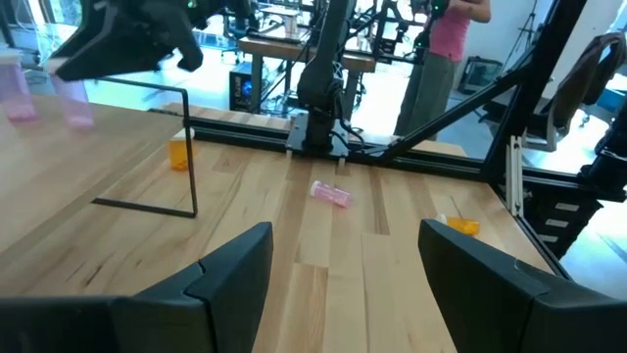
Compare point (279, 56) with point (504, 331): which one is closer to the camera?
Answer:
point (504, 331)
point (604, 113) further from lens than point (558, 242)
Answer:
yes
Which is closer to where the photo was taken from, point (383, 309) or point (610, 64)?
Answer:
point (383, 309)
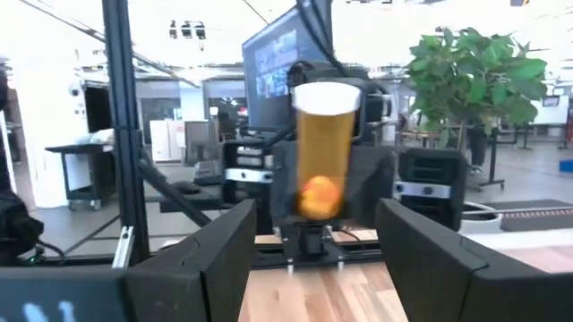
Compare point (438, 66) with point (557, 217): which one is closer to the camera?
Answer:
point (438, 66)
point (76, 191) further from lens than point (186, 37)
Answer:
no
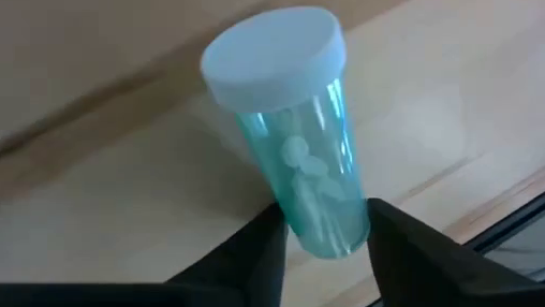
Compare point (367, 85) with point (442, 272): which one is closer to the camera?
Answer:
point (442, 272)
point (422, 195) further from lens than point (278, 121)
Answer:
yes
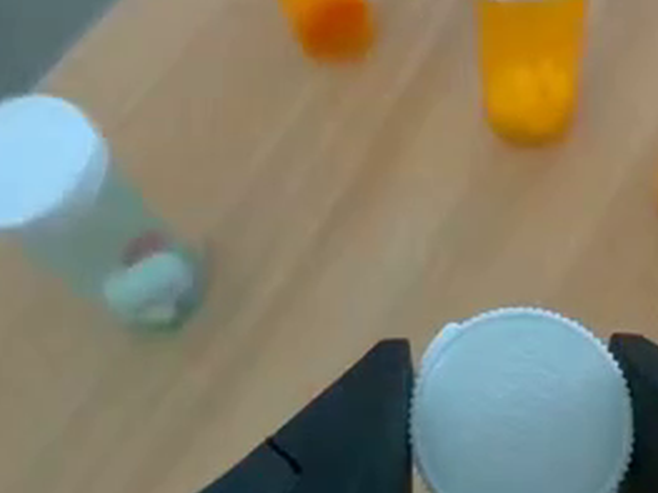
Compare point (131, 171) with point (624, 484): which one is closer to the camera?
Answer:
point (624, 484)
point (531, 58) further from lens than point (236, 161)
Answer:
no
